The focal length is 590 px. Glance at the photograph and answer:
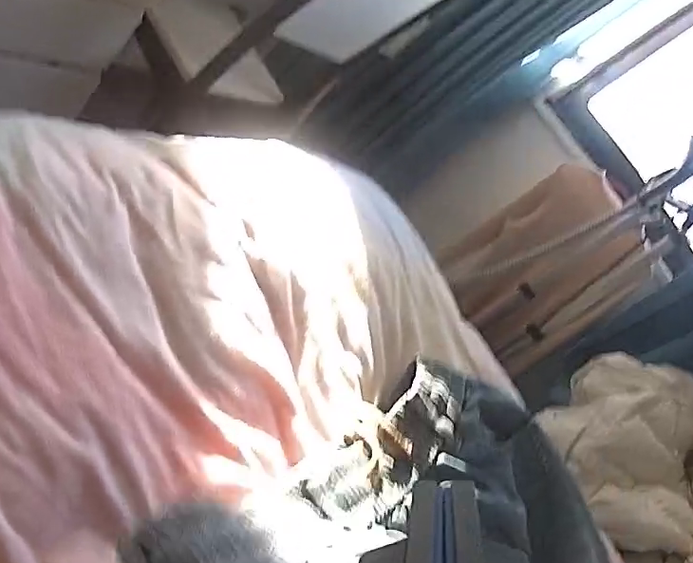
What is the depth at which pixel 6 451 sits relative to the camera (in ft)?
0.681

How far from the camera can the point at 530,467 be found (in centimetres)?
47.1

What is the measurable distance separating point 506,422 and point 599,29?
4.502 feet

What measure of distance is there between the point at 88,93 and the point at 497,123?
1107 millimetres

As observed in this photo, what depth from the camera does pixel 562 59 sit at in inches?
58.17

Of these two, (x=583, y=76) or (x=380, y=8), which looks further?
(x=583, y=76)

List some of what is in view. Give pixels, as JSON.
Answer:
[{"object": "jeans", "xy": [208, 553]}, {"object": "drawstring waist", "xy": [417, 421]}]

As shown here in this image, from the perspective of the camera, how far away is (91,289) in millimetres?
292

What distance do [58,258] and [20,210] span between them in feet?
0.119

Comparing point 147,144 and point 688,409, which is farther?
point 688,409

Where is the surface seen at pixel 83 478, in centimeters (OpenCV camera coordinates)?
(-12.1, 8.3, 23.1)

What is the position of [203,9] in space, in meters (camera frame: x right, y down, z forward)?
(-0.338, -0.614, 1.189)

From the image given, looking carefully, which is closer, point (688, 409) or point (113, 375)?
point (113, 375)

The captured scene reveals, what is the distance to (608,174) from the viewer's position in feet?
4.989

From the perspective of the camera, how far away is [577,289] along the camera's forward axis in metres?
1.291

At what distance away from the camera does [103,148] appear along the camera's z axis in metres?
0.368

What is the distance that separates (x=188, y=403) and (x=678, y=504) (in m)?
1.118

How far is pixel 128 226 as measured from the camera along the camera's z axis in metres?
0.340
